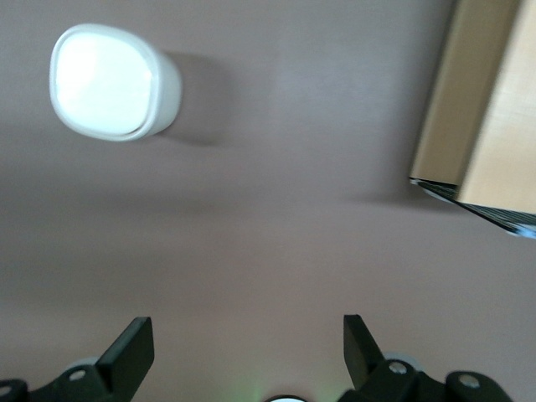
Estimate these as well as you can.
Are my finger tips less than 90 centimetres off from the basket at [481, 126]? Yes
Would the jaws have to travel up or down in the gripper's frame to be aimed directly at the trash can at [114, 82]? Up
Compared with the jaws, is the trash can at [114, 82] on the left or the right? Left
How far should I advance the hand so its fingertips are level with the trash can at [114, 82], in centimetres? About 25.4 centimetres
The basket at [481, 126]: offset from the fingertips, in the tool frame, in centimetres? 26.1 centimetres right / 11.4 centimetres up / 24.9 centimetres forward
